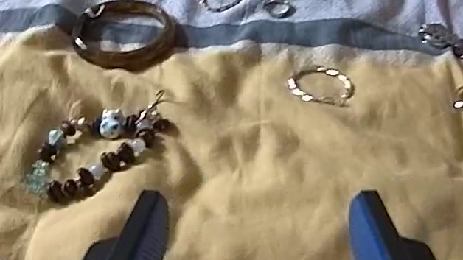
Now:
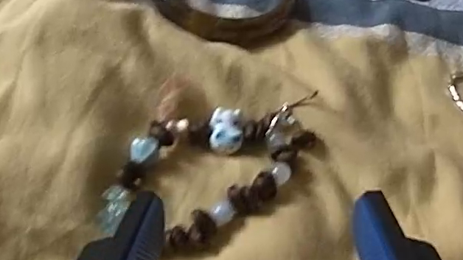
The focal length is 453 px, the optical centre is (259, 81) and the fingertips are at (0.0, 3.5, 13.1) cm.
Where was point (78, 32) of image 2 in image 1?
[23, 72]
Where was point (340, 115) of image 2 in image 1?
[184, 105]
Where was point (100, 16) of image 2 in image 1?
[36, 60]
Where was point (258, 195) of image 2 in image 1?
[119, 158]
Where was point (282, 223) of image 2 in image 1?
[130, 174]
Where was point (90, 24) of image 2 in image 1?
[29, 66]
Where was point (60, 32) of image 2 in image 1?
[11, 73]
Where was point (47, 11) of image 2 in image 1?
[5, 61]
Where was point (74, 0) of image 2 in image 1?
[21, 52]
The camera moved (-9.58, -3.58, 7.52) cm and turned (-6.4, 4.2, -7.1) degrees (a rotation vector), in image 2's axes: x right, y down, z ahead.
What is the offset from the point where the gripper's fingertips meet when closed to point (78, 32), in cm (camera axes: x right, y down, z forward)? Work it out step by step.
Match in image 1: (23, 72)
Lens distortion: too large to triangulate
Depth ≈ 18.2 cm
Right of the camera ≈ -7.7 cm
Down from the camera ≈ -2.1 cm
From the fingertips = (right, down, depth) - fingertips = (-7.7, -2.1, 18.2) - (0.0, 3.5, 13.1) = (-7.7, -5.6, 5.1) cm
Would closing now pinch that exact spot? no
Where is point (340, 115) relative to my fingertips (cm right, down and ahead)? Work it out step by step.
Match in image 1: (184, 105)
Lens distortion: small
With the camera's turn undone = (184, 105) rotated by (6.4, -4.2, 7.1) degrees = (150, 43)
Disparity in x = 150 - 340 = -190 px
Pixels from centre = 150 - 259 = -109 px
Depth = (focal length × move right - pixels from centre × move ahead) / disparity = (453 × (-9.58) - (-109) × 7.52) / (-190) = (-4339.74 - (-819.68)) / (-190) = -3520.06 / (-190) = 18.5 cm
Right of the camera = (x - centre x) × depth / focal length = (340 - 259) × 18.5 / 453 = 3.3 cm
Down from the camera = (y - centre y) × depth / focal length = (115 - 81) × 18.5 / 453 = 1.4 cm
From the fingertips = (right, down, depth) - fingertips = (3.3, 1.4, 18.5) - (0.0, 3.5, 13.1) = (3.3, -2.1, 5.4) cm
Would closing now pinch that exact spot? no
